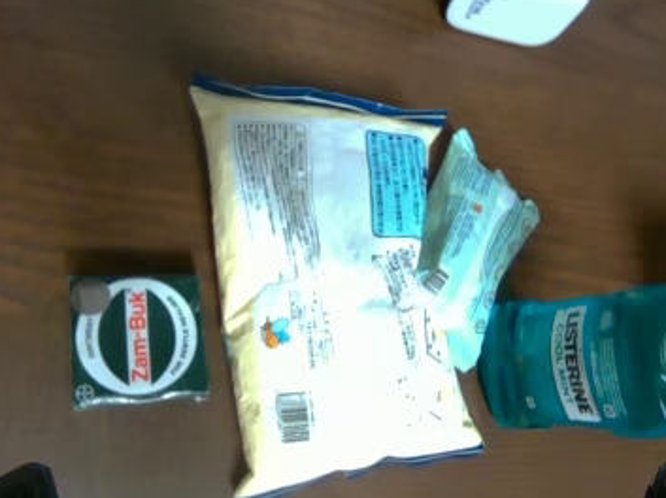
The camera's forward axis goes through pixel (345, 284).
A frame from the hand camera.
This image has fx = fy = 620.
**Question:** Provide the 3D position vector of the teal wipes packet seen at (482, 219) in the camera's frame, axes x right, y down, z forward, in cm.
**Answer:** (7.9, -3.8, 36.0)

